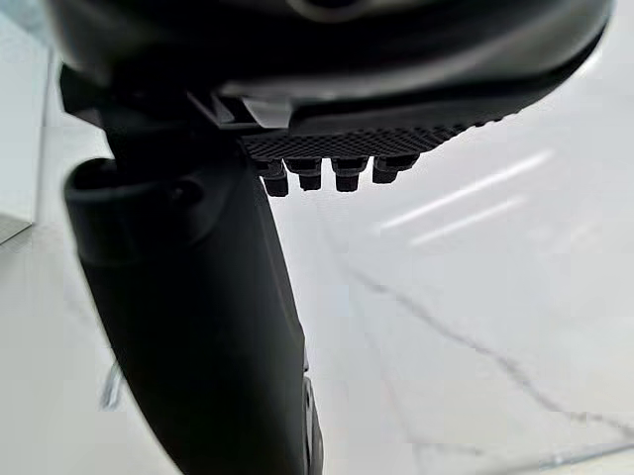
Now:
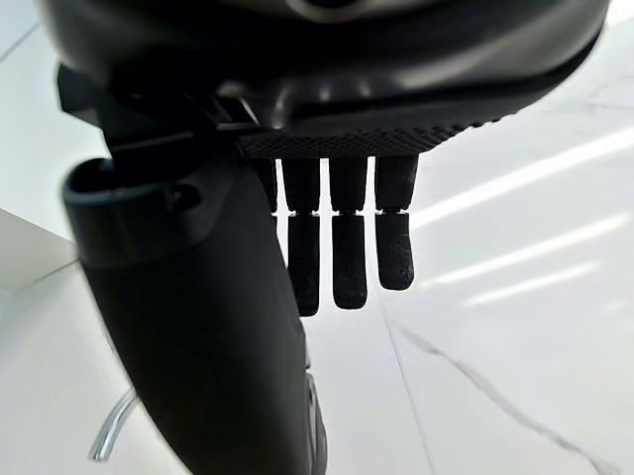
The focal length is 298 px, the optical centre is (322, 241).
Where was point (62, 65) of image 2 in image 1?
on the gripper
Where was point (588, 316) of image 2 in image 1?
[485, 267]
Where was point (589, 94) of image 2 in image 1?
hidden
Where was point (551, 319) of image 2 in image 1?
[457, 272]
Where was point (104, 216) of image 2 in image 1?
on the gripper
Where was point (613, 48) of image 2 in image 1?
hidden
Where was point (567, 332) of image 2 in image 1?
[468, 281]
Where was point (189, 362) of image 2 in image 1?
on the gripper
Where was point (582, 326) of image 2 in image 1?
[480, 275]
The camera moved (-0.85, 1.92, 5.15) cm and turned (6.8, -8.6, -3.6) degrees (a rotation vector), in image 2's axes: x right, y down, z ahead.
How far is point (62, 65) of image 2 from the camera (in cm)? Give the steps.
Match in image 1: it moves with the camera, so can't triangulate
Estimated depth ~ 4.8 cm
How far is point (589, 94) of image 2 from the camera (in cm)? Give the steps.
Match in image 1: hidden, so can't triangulate
Estimated depth ~ 47.3 cm
